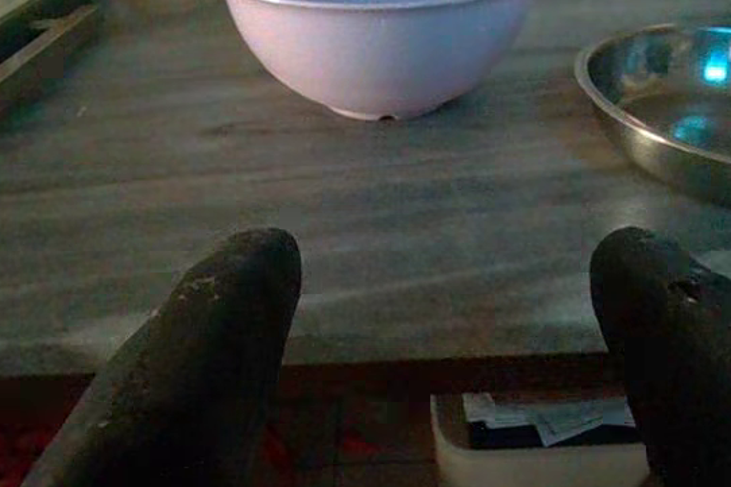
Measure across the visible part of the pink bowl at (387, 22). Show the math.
Real span ≈ 12.1 cm
Edge pixels: (234, 22), (523, 22)
Span in pixels = 523 − 234 = 289 px
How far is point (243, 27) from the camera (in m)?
0.225
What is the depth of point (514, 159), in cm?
23.4
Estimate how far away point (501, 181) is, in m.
0.223
